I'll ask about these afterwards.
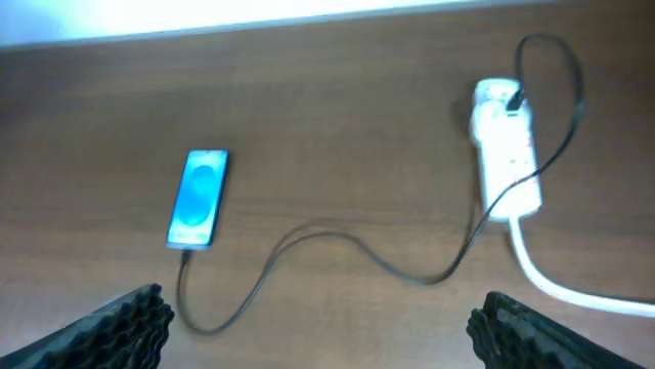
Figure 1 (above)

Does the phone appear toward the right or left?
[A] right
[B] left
[B] left
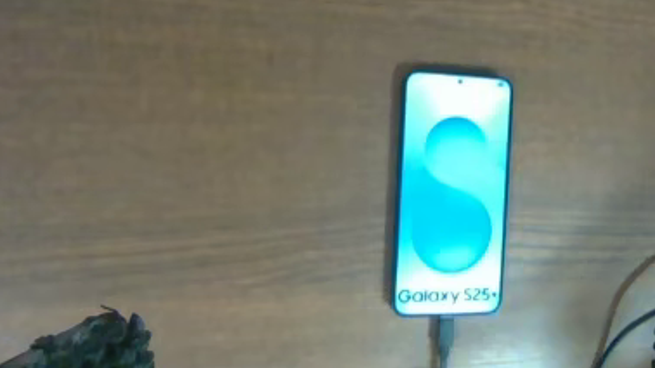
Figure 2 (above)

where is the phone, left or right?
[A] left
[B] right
[B] right
